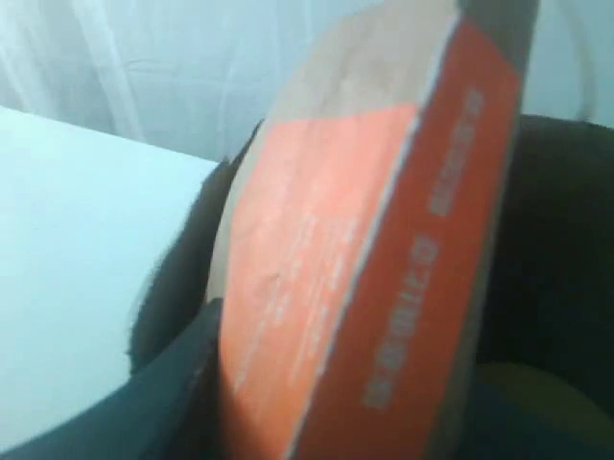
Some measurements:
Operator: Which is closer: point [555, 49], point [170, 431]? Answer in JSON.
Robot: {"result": "point [170, 431]"}
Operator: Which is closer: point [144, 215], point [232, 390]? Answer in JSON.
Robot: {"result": "point [232, 390]"}
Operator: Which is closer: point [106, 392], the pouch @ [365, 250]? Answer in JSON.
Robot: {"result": "pouch @ [365, 250]"}
